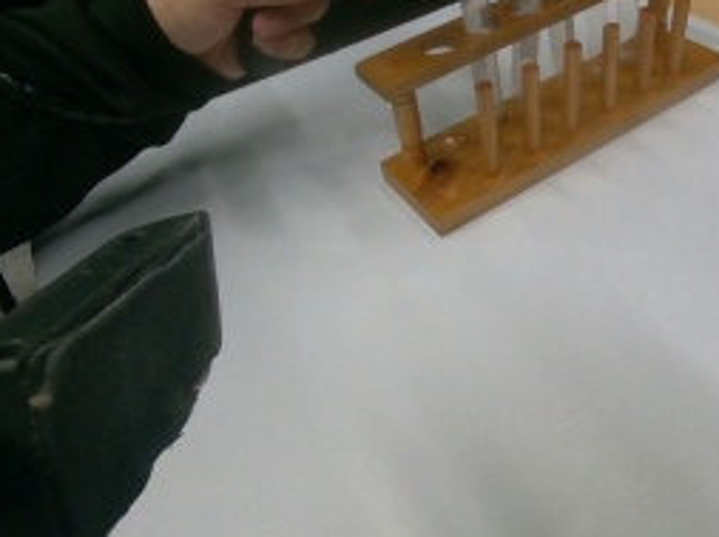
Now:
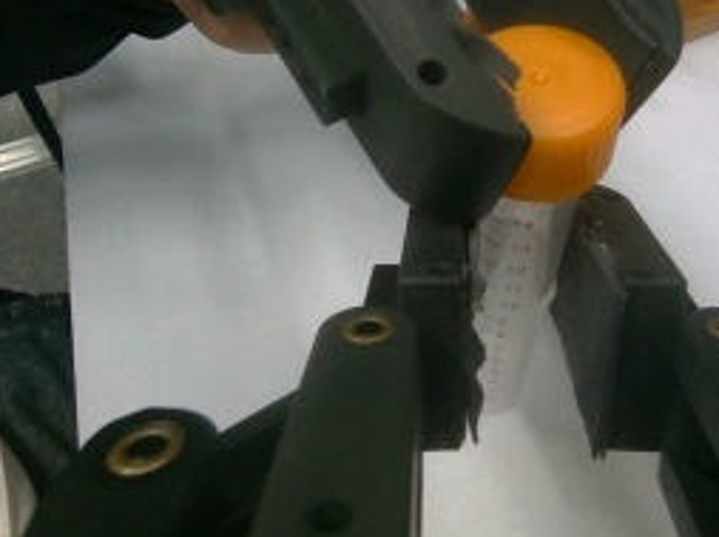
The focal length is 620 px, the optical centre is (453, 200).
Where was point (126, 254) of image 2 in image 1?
hidden
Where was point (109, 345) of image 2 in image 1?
hidden
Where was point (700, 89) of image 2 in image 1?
[614, 187]
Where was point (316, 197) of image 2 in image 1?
[290, 336]
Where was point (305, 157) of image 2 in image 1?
[275, 301]
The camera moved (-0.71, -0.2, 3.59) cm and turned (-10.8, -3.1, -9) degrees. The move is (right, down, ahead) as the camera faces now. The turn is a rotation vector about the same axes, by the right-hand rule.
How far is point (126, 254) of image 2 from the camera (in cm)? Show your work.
Same point in image 1: hidden, so can't triangulate
Estimated depth ~ 27.1 cm
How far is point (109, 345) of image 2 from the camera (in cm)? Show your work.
Same point in image 1: hidden, so can't triangulate
Estimated depth ~ 24.4 cm
